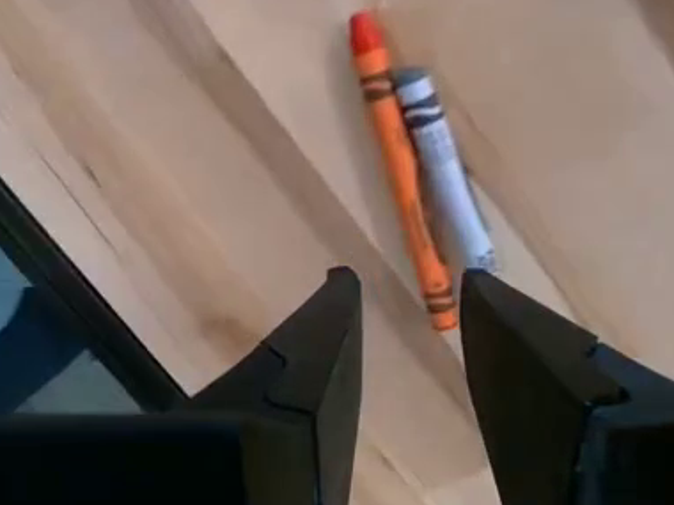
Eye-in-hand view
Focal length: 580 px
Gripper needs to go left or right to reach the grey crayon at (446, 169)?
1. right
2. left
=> 1. right
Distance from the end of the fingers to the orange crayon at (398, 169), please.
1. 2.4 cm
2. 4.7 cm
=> 2. 4.7 cm
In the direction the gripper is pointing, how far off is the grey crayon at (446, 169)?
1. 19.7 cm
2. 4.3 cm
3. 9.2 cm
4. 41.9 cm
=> 2. 4.3 cm
